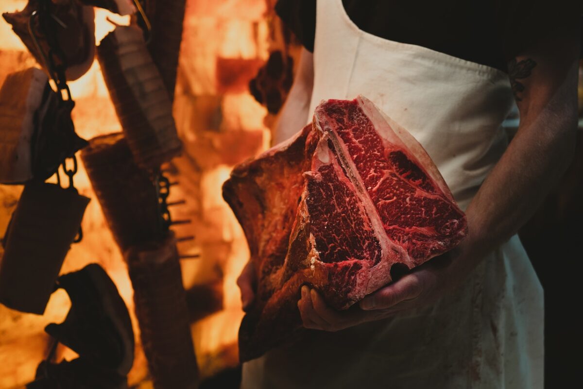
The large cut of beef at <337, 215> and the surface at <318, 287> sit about 8 cm from each other.
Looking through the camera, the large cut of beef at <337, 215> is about 66 cm away.
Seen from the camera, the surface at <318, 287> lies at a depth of 65 cm.
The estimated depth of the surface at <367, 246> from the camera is 67 cm.
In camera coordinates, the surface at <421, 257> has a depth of 67 cm.
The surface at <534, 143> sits 73 cm from the camera.
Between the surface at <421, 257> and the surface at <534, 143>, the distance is 20 cm.
